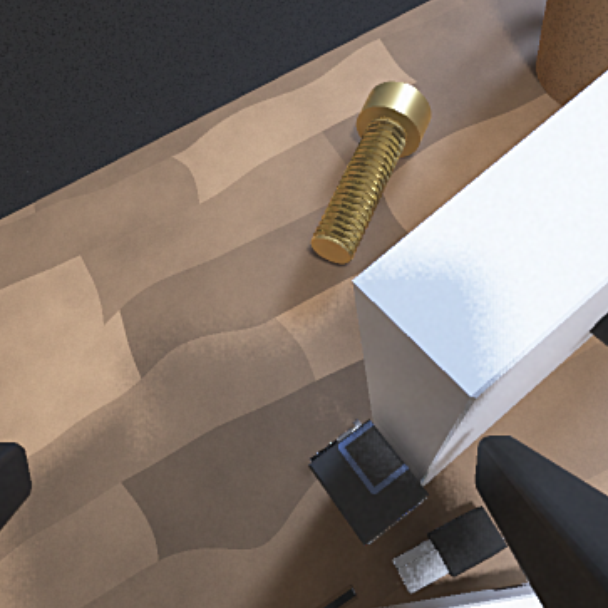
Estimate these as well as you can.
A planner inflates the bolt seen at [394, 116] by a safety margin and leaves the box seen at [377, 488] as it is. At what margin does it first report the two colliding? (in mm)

80 millimeters

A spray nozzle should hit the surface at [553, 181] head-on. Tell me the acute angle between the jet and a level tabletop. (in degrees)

90°

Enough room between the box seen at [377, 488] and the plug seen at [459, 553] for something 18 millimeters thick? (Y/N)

N

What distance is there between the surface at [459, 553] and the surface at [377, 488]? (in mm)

63 millimeters

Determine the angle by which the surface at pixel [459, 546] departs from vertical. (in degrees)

90°

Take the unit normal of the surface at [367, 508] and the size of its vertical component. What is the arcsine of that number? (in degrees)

90°

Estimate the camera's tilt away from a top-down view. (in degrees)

26°

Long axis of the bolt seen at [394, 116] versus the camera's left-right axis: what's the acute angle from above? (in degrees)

65°

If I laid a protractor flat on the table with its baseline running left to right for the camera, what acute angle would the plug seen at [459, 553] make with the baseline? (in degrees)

27°

